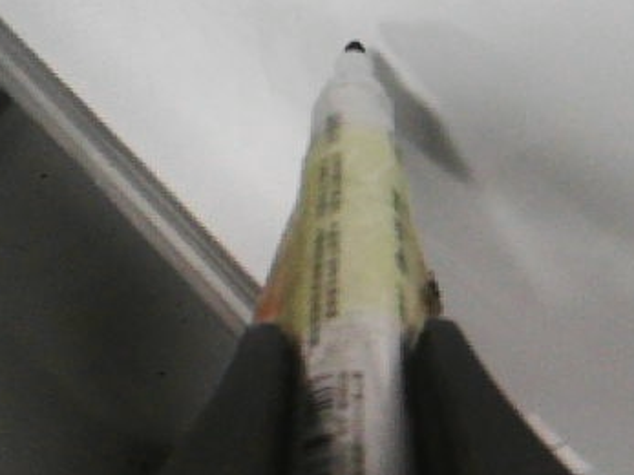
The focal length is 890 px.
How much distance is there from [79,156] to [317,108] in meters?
0.144

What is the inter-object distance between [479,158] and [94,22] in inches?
5.15

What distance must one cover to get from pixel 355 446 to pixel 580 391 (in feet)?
0.336

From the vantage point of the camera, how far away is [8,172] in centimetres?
127.4

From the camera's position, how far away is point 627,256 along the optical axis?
0.544 ft

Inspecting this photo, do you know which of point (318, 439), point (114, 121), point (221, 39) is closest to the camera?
point (318, 439)

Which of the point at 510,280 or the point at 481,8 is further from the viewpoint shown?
the point at 510,280

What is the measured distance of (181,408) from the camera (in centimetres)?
113.3

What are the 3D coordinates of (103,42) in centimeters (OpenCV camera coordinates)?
(-6.1, -5.6, 25.6)

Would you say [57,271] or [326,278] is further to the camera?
[57,271]

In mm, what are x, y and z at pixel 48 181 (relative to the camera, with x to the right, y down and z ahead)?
(-371, -79, 1258)

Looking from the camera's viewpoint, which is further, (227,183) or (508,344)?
(227,183)

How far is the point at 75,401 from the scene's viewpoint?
1171 mm

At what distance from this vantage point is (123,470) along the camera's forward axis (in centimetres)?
113.1

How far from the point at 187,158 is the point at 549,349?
114 mm

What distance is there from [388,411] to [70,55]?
20.3 centimetres

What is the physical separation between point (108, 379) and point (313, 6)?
40.62 inches

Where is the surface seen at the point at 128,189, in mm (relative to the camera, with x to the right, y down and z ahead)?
(-56, -15, 271)

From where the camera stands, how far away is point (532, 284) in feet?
0.602

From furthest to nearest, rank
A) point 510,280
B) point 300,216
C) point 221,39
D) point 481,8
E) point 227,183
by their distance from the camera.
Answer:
1. point 227,183
2. point 221,39
3. point 510,280
4. point 481,8
5. point 300,216

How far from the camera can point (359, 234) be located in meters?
0.124

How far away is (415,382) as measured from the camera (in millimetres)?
104

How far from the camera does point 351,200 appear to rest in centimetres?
13.0
